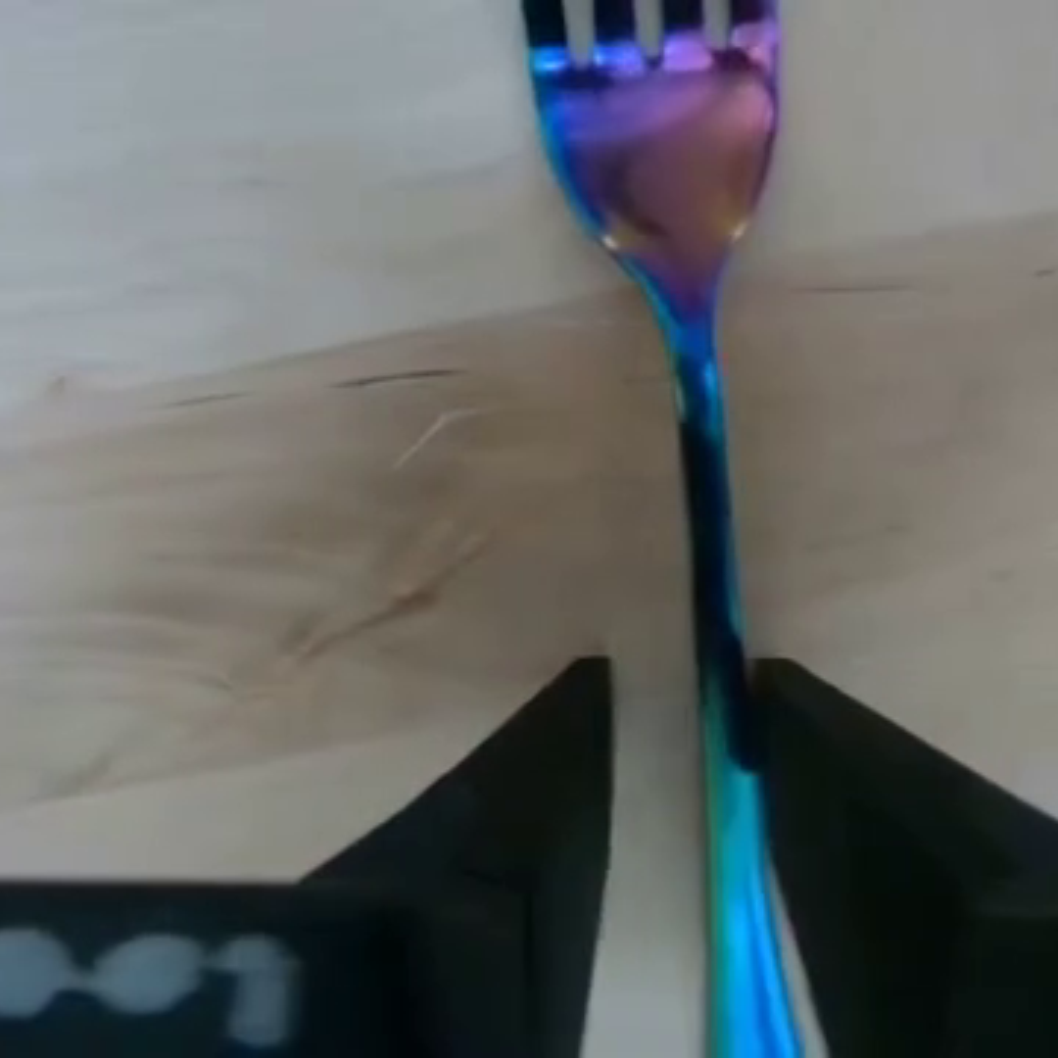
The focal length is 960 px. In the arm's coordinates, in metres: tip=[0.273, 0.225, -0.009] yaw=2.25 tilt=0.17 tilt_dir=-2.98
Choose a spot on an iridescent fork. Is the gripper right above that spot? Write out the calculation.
Iridescent fork: at (683, 177)
Going straight down, the gripper lands at: (688, 704)
Gap right in the image: about -0.002 m
Gap up in the image: about 0.056 m
Image right, in the arm's axes = (cos(yaw), sin(yaw)) = (cos(2.25), sin(2.25)) = (-0.628, 0.778)
Image up, in the arm's axes = (-sin(yaw), cos(yaw)) = (-0.778, -0.628)
Move = gap right * image right + gap up * image up = -0.002 * (-0.628, 0.778) + 0.056 * (-0.778, -0.628) = (-0.042, -0.037) m
New position = tip + move = (0.273, 0.225) + (-0.042, -0.037) = (0.231, 0.188) m
Length of the move = sqrt((-0.042)^2 + (-0.037)^2) = 0.056 m
Lined up (within 0.02 m)? 0.056 >= 0.02, so no
